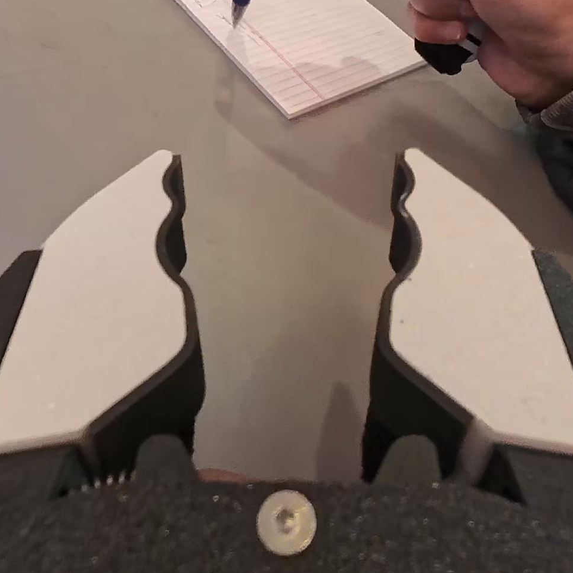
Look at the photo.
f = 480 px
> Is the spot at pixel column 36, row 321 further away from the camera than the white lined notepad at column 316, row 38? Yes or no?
No.
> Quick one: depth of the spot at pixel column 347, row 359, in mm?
197 mm.
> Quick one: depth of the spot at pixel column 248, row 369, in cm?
18.6 cm.
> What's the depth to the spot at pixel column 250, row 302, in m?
0.198 m.
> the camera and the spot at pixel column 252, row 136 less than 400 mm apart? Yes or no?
Yes.
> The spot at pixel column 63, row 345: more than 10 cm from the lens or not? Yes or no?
No.
